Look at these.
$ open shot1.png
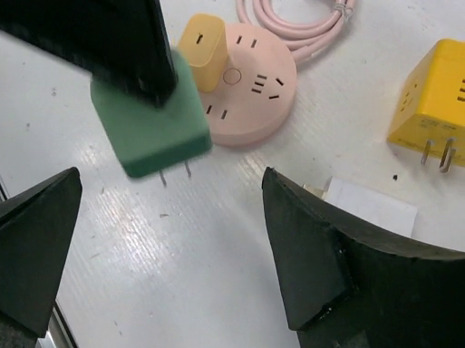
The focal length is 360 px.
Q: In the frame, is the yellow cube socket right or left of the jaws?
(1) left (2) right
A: 2
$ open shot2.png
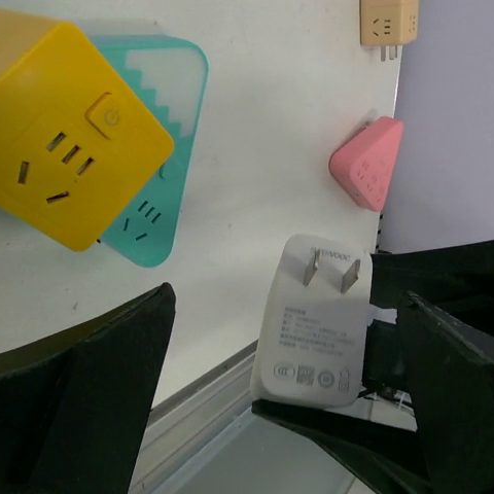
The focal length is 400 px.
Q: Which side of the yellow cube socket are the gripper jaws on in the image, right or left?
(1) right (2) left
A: 1
